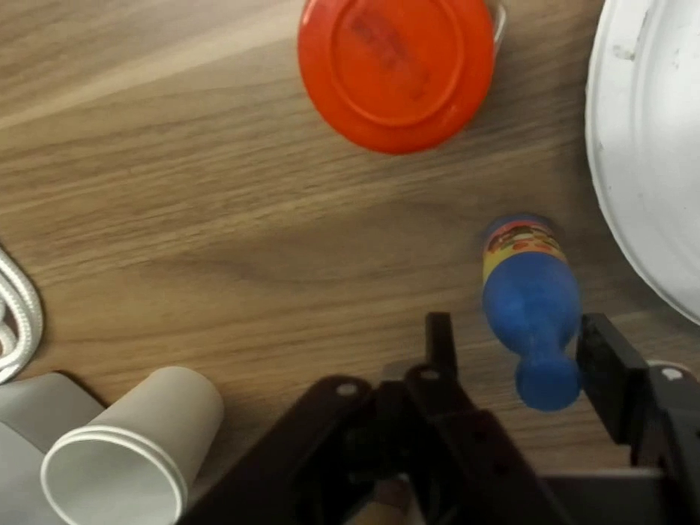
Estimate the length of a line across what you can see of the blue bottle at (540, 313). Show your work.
Real size ≈ 3.0 cm
Edges: (485, 313), (581, 313)
Size in pixels = 581 - 485 = 96 px
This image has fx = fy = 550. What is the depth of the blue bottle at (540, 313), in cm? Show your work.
Distance = focal length * real size / size in pixels = 550 * 3.0 / 96 = 17.2 cm
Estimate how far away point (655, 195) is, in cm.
21.7
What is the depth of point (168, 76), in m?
0.23
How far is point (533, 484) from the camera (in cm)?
8.4
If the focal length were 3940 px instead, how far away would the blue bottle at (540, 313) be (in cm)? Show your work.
Distance = focal length * real size / size in pixels = 3940 * 3.0 / 96 = 123.1 cm
